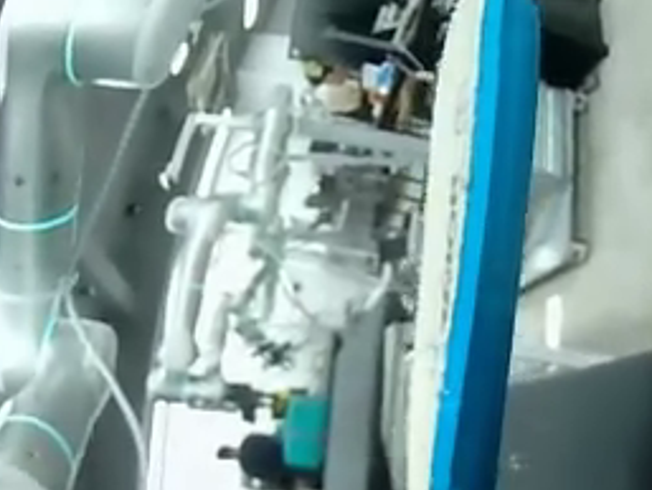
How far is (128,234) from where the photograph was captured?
16.783 feet

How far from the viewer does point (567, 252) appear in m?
1.76

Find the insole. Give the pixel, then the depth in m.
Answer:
(470, 328), 0.069 m

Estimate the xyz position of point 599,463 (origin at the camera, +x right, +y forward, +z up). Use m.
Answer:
(0.188, 0.313, -0.147)

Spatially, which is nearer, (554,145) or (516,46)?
(516,46)

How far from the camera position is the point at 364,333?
1640 mm

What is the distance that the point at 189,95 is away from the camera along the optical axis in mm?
5166

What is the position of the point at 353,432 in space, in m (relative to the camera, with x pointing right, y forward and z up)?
(0.075, 1.531, -0.555)

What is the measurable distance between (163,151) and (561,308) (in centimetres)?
439.9

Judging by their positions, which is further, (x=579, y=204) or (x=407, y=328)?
(x=579, y=204)

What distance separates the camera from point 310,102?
212.2 cm

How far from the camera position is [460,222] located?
2.82 inches

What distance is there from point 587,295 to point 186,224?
1.29 m

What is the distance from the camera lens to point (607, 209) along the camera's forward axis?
1641mm

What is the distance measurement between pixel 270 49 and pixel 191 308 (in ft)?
16.71

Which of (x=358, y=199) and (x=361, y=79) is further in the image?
(x=358, y=199)

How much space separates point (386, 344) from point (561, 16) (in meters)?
1.52

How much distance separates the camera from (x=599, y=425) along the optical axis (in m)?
0.33
